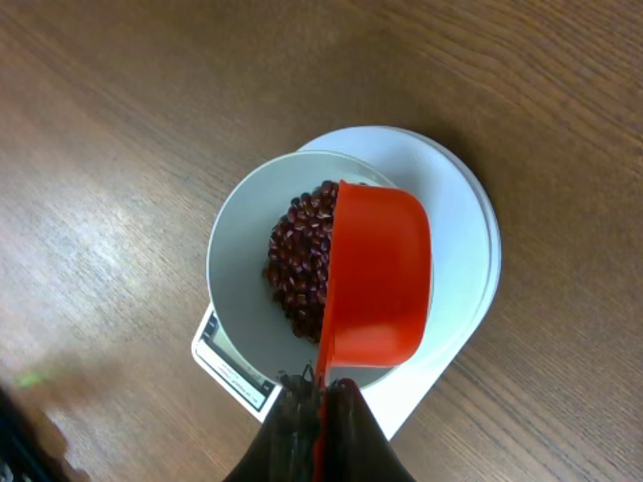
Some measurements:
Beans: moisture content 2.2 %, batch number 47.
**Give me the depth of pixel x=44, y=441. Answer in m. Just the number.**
0.432

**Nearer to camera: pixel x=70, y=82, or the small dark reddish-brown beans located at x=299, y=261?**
small dark reddish-brown beans located at x=299, y=261

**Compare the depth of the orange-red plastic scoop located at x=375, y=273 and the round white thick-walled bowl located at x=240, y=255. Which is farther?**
round white thick-walled bowl

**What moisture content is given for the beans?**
2.2 %

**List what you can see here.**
A pale bowl, dark red beans, a red scoop, a white digital scale, dark gripper tips and a blurry dark object in the corner.

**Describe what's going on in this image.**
A red scoop held by a dark gripper is over a pale bowl of dark red beans, which sits on a white digital scale.

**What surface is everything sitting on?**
brown wood-grain tabletop

